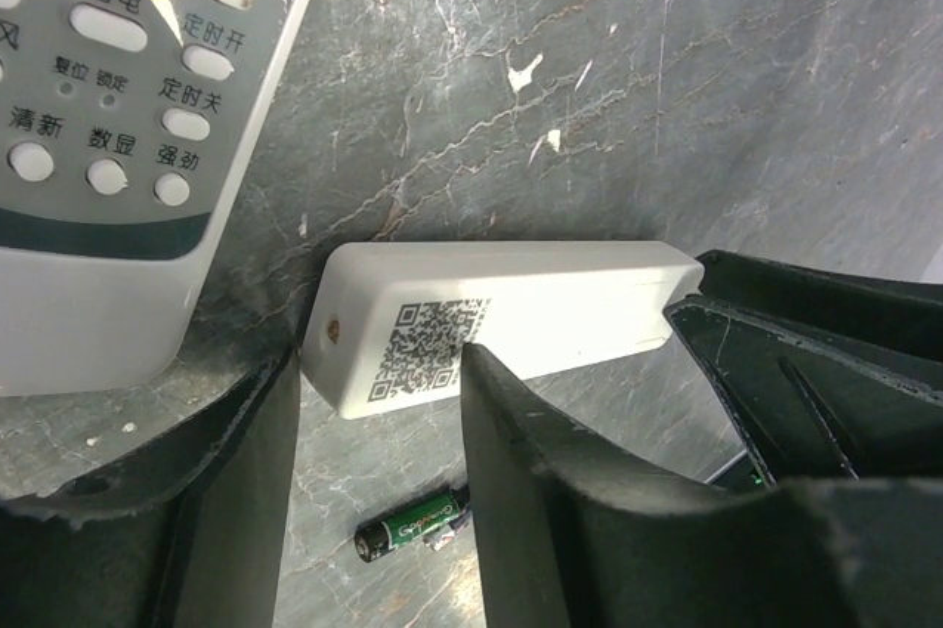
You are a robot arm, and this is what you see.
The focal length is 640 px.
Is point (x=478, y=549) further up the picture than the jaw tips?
No.

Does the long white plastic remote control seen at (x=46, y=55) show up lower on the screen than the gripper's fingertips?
No.

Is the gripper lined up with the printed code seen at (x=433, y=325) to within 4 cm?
Yes

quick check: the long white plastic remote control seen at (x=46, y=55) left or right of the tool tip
The answer is left.

